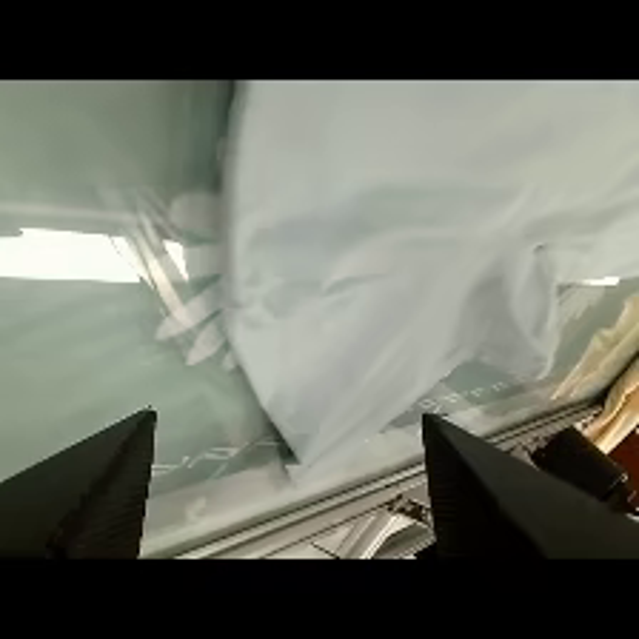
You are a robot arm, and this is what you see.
**Question:** Depth check: is the point at column 569, row 440 in front of the point at column 417, row 492 from the camera's point of view?
**Answer:** no

**Question:** Depth reading at the point at column 620, row 377?
**Answer:** about 783 millimetres

**Question:** Next, the distance between the point at column 35, row 115 and the point at column 280, row 506.
**Answer:** about 288 millimetres

**Question:** Guess how far the point at column 161, row 500 is from the lens.
**Answer:** about 296 millimetres

**Question:** In this picture, how far from the camera is the point at column 35, row 115?
**Answer:** about 146 millimetres

**Question:** the depth at the point at column 329, row 309?
**Answer:** about 272 millimetres

**Question:** How far is the point at column 280, row 506 from where the picture was taken?
**Answer:** about 390 millimetres

**Question:** Work out how far the point at column 417, row 492 is from the point at column 620, row 377.
**Answer:** about 402 millimetres

